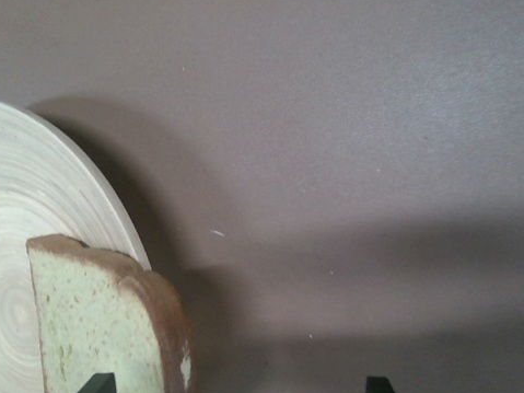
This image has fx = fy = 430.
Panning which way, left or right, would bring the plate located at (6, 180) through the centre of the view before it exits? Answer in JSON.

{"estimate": "left"}

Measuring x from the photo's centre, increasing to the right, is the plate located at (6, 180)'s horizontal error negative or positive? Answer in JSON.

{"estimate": "negative"}

